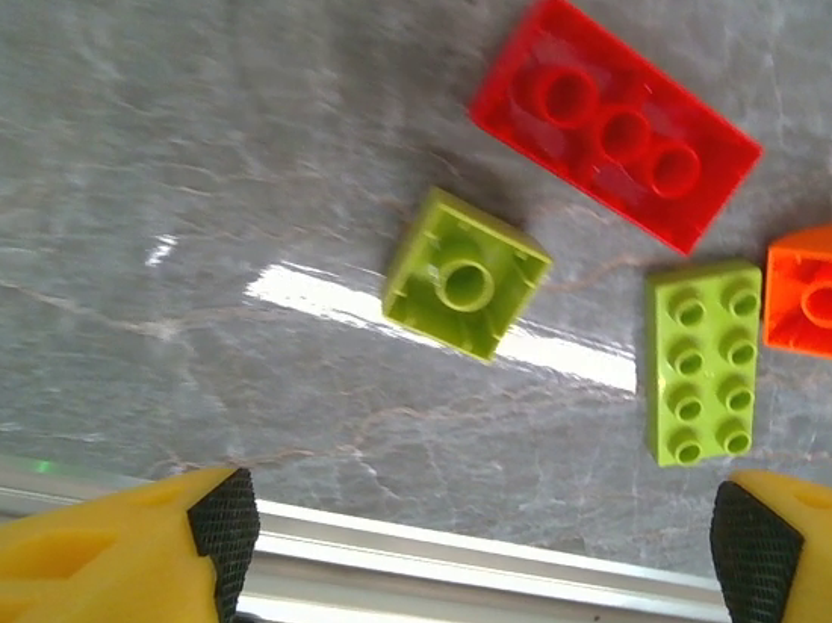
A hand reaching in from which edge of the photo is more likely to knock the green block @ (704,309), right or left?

right

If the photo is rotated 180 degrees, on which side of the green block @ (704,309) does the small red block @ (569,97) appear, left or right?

right

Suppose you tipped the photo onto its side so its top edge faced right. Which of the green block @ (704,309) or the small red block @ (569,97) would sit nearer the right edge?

the small red block

